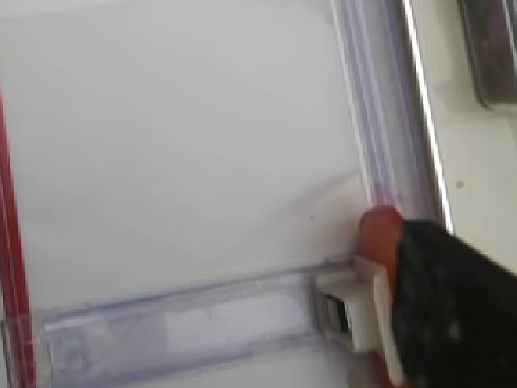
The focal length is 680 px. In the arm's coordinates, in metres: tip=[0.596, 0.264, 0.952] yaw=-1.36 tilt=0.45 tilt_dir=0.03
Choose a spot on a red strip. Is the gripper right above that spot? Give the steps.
Red strip: pixel (0, 187)
Going straight down, the gripper lands at: (151, 207)
Error right in the image: about -0.066 m
Error up in the image: about 0.009 m
Image right, in the arm's axes = (cos(yaw), sin(yaw)) = (cos(-1.36), sin(-1.36)) = (0.209, -0.978)
Image up, in the arm's axes = (-sin(yaw), cos(yaw)) = (0.978, 0.209)
Move = error right * image right + error up * image up = -0.066 * (0.209, -0.978) + 0.009 * (0.978, 0.209) = (-0.005, 0.066) m
Target = tip + move = (0.596, 0.264) + (-0.005, 0.066) = (0.591, 0.330) m
Length of the move = sqrt((-0.005)^2 + 0.066^2) = 0.066 m
Lined up (within 0.02 m)? 0.066 >= 0.02, so no
